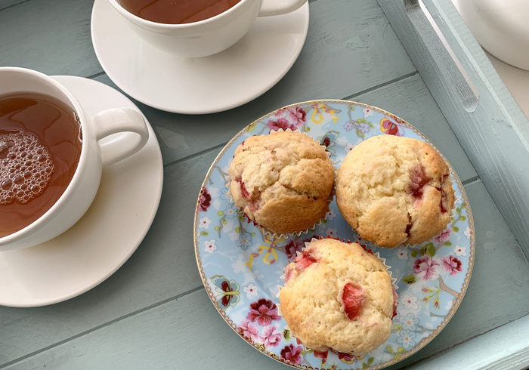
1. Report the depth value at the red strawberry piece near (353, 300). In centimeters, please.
about 38.8cm
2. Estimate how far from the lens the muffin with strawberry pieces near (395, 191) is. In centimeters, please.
about 40.8cm
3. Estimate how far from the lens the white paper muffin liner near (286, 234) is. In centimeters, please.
about 44.1cm
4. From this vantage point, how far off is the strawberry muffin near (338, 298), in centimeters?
about 39.1cm
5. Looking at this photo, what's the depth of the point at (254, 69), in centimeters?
about 46.3cm
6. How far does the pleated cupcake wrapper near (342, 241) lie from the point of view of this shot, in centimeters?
about 43.6cm
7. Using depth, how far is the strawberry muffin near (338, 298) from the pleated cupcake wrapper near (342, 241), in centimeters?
about 5.4cm
